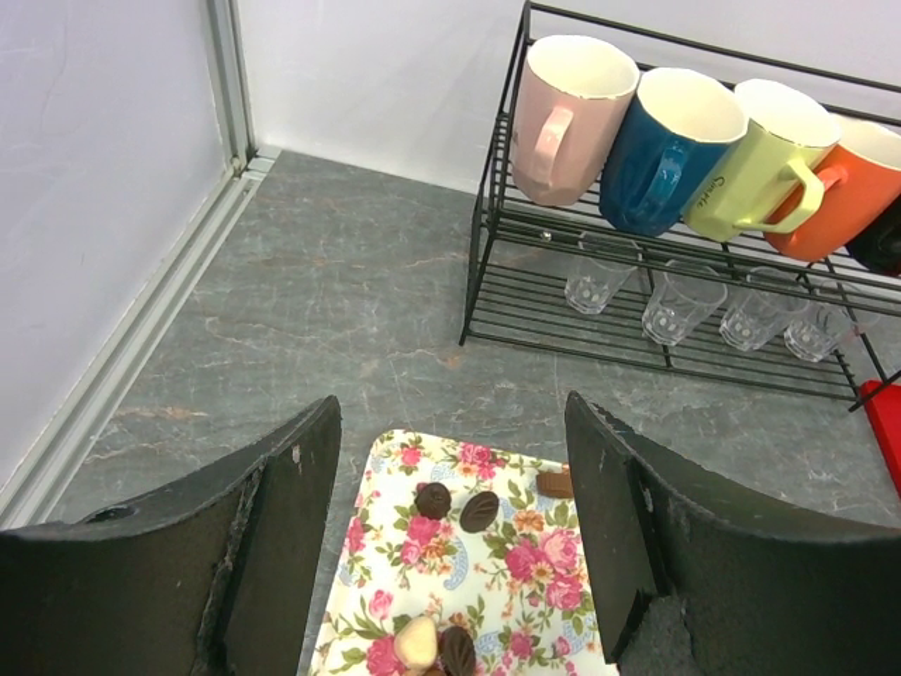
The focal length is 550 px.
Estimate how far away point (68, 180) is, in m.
0.433
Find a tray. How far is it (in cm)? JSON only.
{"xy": [511, 583], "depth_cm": 40.9}
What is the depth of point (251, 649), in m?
0.084
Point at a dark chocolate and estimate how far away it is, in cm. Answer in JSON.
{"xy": [480, 510], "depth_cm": 42.9}
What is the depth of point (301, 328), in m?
0.523
